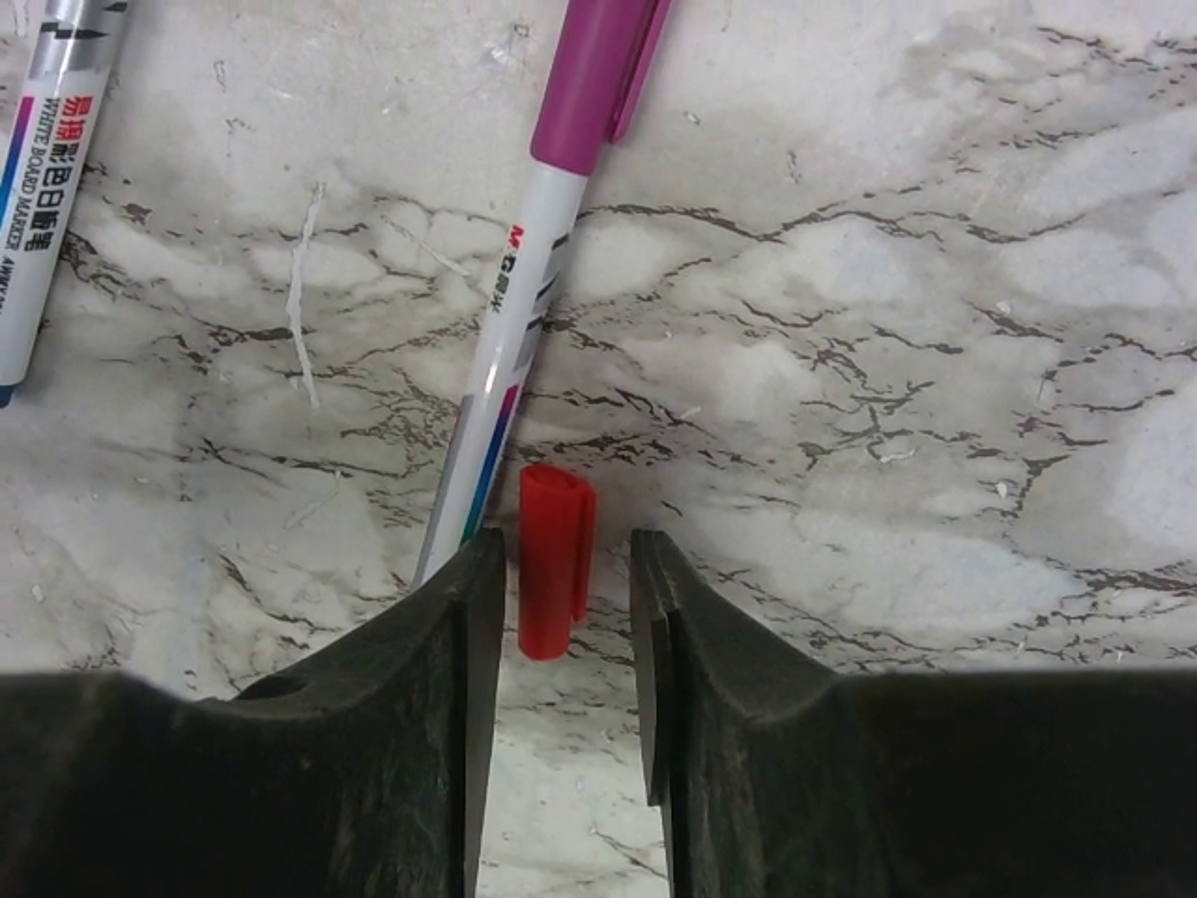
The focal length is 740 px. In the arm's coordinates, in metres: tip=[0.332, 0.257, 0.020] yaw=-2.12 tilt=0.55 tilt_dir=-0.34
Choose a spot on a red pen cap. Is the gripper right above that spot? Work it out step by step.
Red pen cap: at (554, 496)
Going straight down, the gripper lands at: (568, 542)
Gap right in the image ≈ -0.001 m
Gap up in the image ≈ 0.012 m
Image right, in the arm's axes = (cos(yaw), sin(yaw)) = (cos(-2.12), sin(-2.12)) = (-0.522, -0.853)
Image up, in the arm's axes = (-sin(yaw), cos(yaw)) = (0.853, -0.522)
Move = gap right * image right + gap up * image up = -0.001 * (-0.522, -0.853) + 0.012 * (0.853, -0.522) = (0.011, -0.005) m
New position = tip + move = (0.332, 0.257) + (0.011, -0.005) = (0.343, 0.252) m
Distance to move = sqrt(0.011^2 + (-0.005)^2) = 0.012 m
Lined up (within 0.02 m)? 0.012 < 0.02, so yes
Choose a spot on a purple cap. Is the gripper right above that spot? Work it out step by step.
Purple cap: at (608, 36)
Going straight down, the gripper lands at: (568, 542)
Gap right in the image ≈ 0.009 m
Gap up in the image ≈ 0.089 m
Image right, in the arm's axes = (cos(yaw), sin(yaw)) = (cos(-2.12), sin(-2.12)) = (-0.522, -0.853)
Image up, in the arm's axes = (-sin(yaw), cos(yaw)) = (0.853, -0.522)
Move = gap right * image right + gap up * image up = 0.009 * (-0.522, -0.853) + 0.089 * (0.853, -0.522) = (0.071, -0.054) m
New position = tip + move = (0.332, 0.257) + (0.071, -0.054) = (0.403, 0.203) m
Distance to move = sqrt(0.071^2 + (-0.054)^2) = 0.089 m
Lined up (within 0.02 m)? 0.089 >= 0.02, so no
